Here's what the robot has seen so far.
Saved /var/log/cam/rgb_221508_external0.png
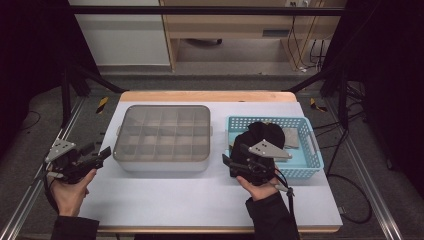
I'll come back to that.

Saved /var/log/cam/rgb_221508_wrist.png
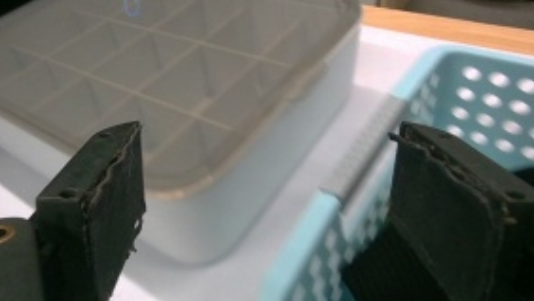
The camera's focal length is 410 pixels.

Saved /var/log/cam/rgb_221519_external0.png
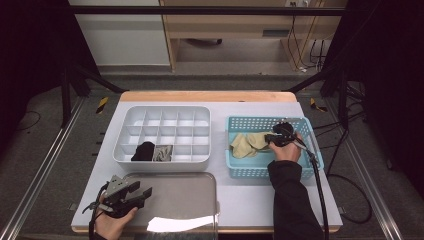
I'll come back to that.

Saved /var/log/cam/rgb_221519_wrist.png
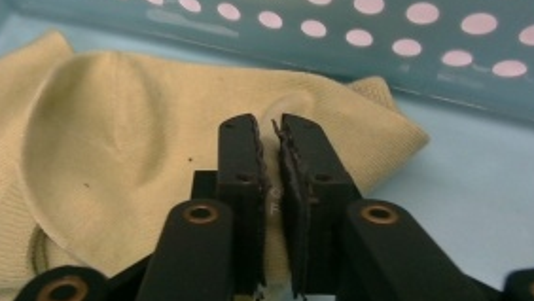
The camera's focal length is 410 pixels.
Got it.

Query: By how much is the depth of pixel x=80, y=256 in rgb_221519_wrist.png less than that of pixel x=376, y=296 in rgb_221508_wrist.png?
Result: 8.1 centimeters
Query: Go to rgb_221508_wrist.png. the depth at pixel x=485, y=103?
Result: 26.9 centimeters
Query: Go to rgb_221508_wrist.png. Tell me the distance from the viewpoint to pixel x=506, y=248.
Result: 7.1 centimeters
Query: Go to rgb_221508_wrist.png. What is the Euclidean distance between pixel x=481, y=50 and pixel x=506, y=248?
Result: 22.0 centimeters
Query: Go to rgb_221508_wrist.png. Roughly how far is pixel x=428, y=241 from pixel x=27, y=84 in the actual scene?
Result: 33.6 centimeters
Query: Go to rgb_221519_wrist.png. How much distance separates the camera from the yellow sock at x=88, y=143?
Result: 12.4 centimeters
